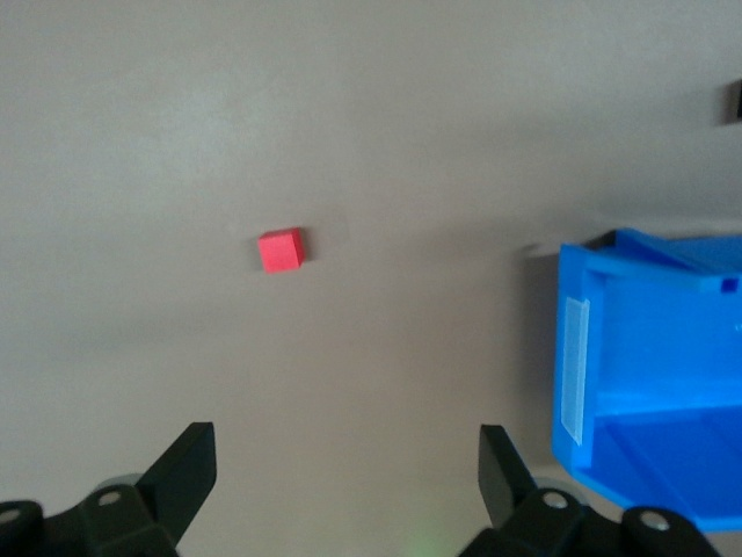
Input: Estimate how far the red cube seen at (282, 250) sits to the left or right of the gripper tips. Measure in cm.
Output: From here, 8 centimeters to the left.
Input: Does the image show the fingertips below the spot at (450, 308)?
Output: Yes.
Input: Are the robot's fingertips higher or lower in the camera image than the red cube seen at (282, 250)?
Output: In the camera image, the robot's fingertips appear lower than the red cube seen at (282, 250).
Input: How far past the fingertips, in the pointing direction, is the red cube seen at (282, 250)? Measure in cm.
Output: 28 centimeters more.
